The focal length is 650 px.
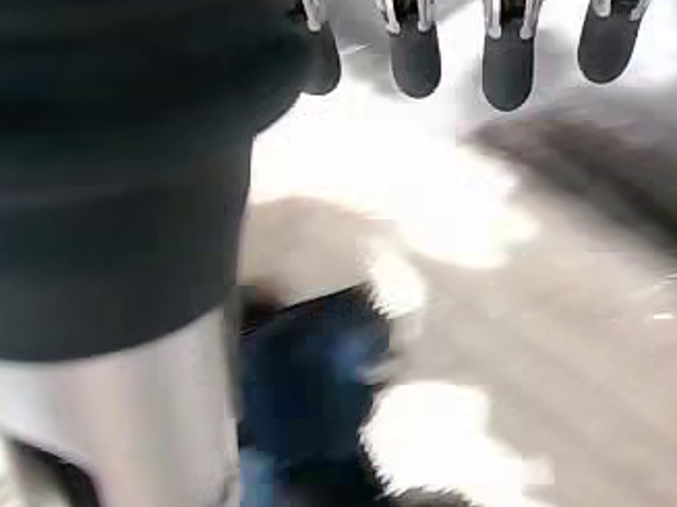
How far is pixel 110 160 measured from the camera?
6.8 cm

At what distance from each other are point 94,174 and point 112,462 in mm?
43

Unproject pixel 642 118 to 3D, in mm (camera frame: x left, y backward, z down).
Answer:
(-255, -521, -113)

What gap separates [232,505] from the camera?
128 millimetres

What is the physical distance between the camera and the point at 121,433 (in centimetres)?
9.0

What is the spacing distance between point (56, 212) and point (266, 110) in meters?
0.024

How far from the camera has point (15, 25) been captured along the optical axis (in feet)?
0.193

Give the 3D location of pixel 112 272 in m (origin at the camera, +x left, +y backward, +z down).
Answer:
(0.025, -0.079, 0.002)

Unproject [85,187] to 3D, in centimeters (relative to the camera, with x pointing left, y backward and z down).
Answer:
(2.5, -6.9, -0.7)

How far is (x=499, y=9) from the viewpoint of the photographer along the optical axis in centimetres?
16.2

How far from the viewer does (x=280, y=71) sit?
0.075 m

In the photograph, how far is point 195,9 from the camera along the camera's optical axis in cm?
6.4

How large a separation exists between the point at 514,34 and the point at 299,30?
4.29 inches

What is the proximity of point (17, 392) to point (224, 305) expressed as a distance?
0.034m

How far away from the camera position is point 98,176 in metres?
0.069

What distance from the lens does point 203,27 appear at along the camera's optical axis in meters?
0.067
